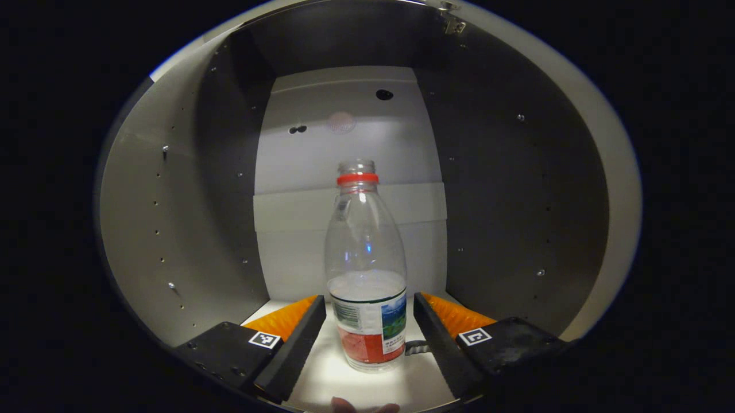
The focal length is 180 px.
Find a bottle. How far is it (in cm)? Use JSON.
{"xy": [366, 269], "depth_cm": 11.0}
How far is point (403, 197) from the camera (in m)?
0.291
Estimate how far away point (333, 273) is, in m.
0.116
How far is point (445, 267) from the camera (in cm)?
29.4
